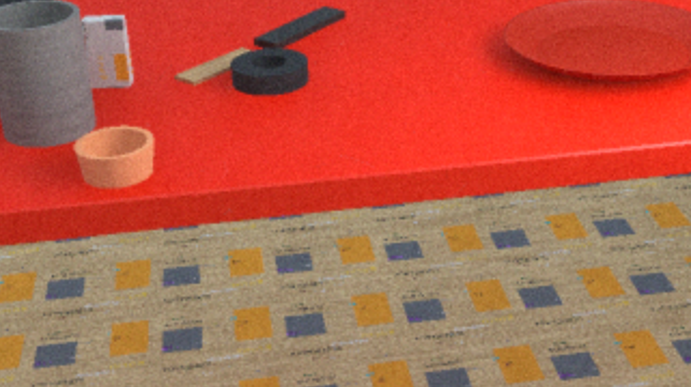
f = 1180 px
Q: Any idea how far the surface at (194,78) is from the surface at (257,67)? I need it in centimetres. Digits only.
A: 6
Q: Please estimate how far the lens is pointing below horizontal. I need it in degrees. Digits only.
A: 28
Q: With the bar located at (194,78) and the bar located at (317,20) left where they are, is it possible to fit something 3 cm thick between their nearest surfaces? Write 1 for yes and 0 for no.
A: 0
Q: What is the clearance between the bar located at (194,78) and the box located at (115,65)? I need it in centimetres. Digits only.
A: 4
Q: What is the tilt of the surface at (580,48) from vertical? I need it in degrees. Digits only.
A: 90
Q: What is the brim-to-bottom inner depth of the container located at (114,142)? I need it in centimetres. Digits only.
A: 2
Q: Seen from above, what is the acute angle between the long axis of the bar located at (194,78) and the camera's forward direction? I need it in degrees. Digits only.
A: 42
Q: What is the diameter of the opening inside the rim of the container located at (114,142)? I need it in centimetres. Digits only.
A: 5
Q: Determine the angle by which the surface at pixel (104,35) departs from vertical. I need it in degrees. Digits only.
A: 0
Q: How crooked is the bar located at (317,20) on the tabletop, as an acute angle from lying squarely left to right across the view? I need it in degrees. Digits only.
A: 53
